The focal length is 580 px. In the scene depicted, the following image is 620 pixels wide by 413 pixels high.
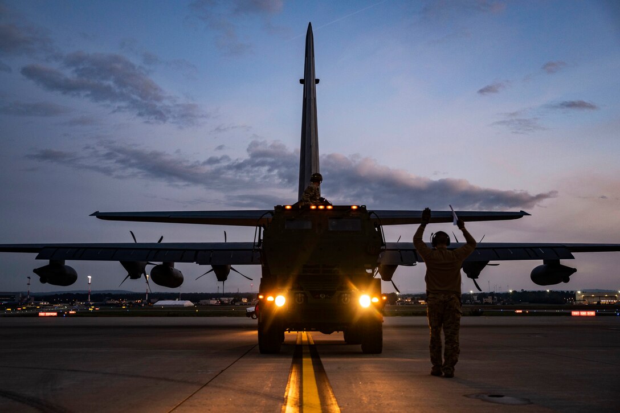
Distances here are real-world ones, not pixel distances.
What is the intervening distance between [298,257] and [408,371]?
4.60 metres

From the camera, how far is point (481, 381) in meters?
8.36

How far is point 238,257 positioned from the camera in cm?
2442

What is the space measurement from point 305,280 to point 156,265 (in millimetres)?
16167

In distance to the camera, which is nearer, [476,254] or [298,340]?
[298,340]

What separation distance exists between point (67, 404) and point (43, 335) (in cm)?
1663

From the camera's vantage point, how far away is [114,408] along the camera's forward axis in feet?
20.8

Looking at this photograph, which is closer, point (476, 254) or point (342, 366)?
point (342, 366)

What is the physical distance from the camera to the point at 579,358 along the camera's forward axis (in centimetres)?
1169

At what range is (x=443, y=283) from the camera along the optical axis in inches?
369

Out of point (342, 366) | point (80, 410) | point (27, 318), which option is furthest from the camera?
point (27, 318)

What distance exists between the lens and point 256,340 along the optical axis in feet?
61.9

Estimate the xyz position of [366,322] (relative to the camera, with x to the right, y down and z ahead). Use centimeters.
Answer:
(125, 256, 1277)

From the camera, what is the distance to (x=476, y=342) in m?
16.9

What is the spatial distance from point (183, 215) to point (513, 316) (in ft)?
124

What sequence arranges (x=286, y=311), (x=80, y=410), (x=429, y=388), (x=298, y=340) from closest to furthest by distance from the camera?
(x=80, y=410) < (x=429, y=388) < (x=286, y=311) < (x=298, y=340)

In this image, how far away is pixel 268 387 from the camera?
7918 mm

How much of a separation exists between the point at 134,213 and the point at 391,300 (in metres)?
63.2

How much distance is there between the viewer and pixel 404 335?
69.2ft

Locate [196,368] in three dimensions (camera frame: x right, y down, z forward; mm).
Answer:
(-1993, 2847, 10117)

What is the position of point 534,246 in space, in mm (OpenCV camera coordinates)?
(9761, 1732, 25062)

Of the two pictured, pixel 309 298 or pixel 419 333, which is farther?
pixel 419 333

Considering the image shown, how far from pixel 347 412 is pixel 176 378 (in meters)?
3.70
